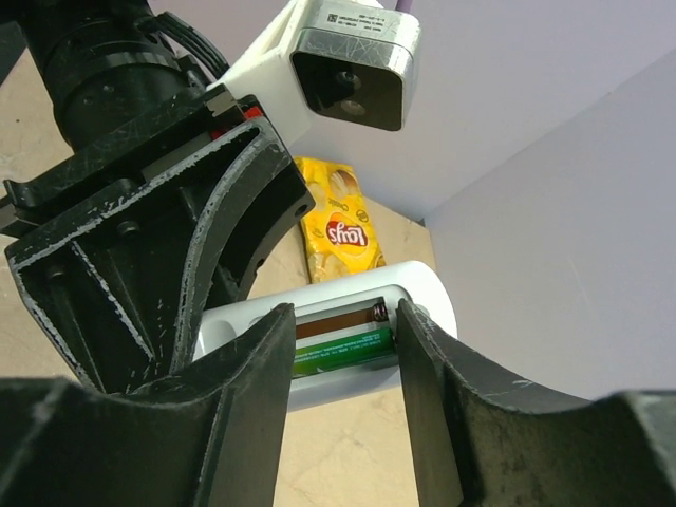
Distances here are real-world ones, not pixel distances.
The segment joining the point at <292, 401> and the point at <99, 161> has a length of 10.3 cm.
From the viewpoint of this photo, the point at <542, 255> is 66.5 cm away.
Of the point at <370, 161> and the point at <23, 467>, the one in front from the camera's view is the point at <23, 467>.
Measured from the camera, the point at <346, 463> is 49.2 cm away.
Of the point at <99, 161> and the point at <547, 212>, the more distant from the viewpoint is the point at <547, 212>.
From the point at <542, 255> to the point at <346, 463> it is 43.7 cm.
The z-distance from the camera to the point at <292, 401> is 14.2 cm.
